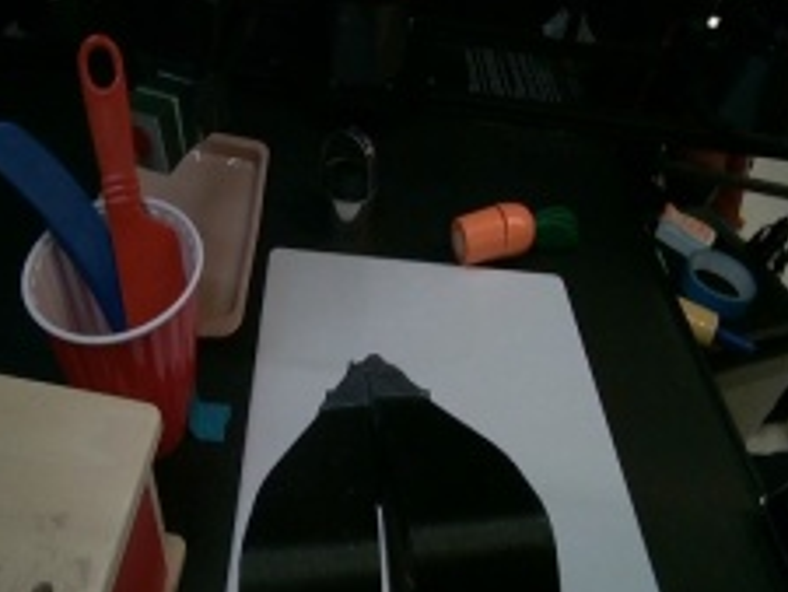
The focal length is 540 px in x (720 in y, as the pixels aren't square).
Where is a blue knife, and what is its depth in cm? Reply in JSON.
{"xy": [47, 201], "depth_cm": 30.8}
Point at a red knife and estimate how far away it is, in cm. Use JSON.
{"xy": [110, 148], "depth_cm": 30.8}
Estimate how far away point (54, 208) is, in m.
0.311
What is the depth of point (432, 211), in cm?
54.7
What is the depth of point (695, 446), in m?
0.410
